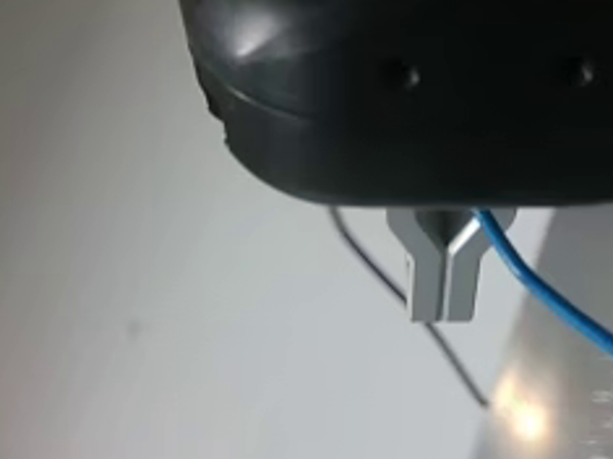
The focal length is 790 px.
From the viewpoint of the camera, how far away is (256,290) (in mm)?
1324

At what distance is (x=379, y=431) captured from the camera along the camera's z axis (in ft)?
3.653

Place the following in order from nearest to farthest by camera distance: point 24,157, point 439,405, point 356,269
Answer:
point 439,405 → point 356,269 → point 24,157

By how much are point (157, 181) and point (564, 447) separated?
128.3cm

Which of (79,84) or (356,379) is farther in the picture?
(79,84)

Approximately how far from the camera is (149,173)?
1566 mm

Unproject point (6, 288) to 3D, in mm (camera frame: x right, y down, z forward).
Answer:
(-585, 117, 1616)

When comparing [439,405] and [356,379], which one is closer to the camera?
[439,405]

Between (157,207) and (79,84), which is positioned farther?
(79,84)

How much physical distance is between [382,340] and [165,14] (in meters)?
0.929

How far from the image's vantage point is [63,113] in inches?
69.51

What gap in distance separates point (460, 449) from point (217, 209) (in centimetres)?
63.2

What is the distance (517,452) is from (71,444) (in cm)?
116.2

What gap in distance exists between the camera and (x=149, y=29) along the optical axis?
1.742m

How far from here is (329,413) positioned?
1164 millimetres

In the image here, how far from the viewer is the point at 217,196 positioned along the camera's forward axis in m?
1.455

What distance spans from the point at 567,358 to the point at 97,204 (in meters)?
1.353

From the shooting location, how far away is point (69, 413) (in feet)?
4.596

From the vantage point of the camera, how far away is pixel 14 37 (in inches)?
77.26

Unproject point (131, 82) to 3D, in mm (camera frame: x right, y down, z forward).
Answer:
(-357, -302, 1702)

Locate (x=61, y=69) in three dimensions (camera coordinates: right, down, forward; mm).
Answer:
(-535, -350, 1831)

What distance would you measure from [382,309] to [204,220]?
1.350 feet

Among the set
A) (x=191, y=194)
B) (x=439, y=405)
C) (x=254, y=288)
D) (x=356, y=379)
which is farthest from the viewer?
(x=191, y=194)
